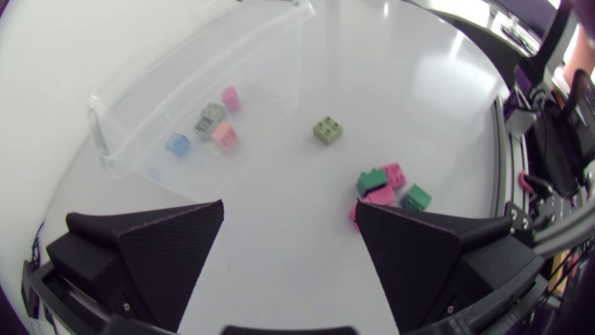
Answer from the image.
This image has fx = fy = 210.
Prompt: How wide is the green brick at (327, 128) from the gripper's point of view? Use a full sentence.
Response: The physical width of the green brick at (327, 128) comes out to 35 mm.

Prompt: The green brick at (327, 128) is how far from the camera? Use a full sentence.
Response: The camera depth at the green brick at (327, 128) is 296 mm.

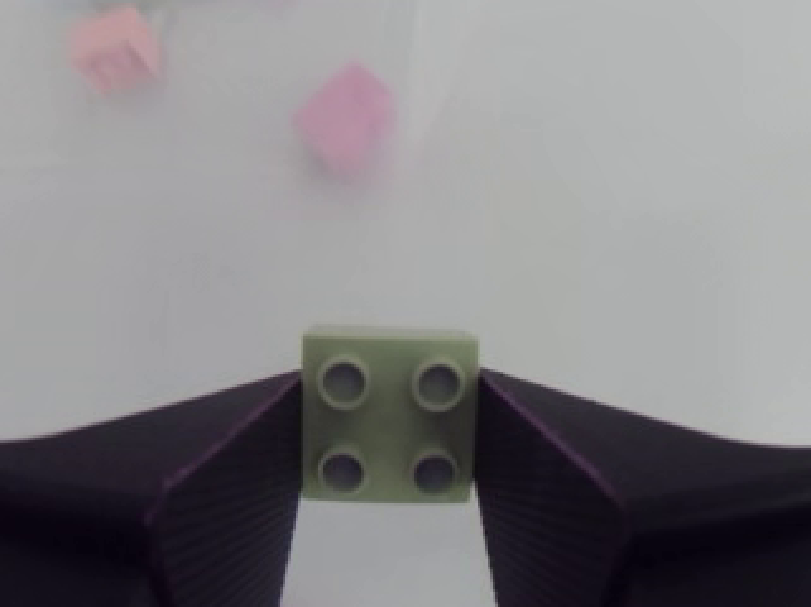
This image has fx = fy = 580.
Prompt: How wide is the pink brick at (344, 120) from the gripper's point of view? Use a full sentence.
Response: The physical width of the pink brick at (344, 120) comes out to 32 mm.

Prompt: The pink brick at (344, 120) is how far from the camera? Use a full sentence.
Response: The camera depth at the pink brick at (344, 120) is 188 mm.

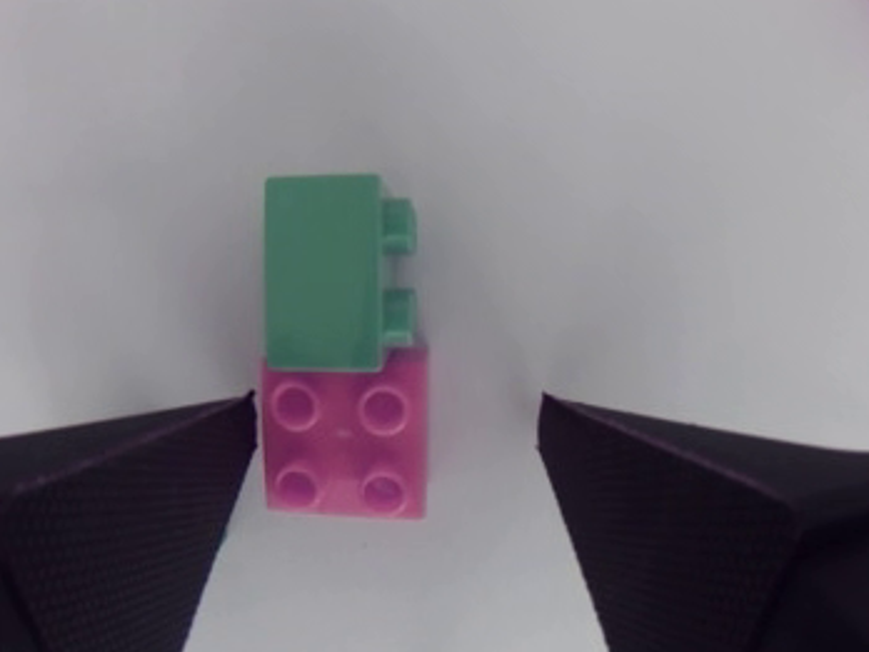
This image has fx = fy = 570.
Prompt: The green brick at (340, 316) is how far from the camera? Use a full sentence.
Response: The camera depth at the green brick at (340, 316) is 90 mm.

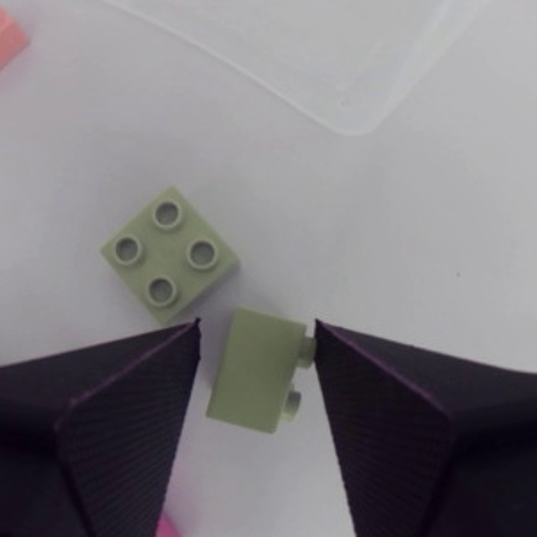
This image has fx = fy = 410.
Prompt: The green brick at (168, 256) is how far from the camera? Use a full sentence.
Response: The camera depth at the green brick at (168, 256) is 117 mm.

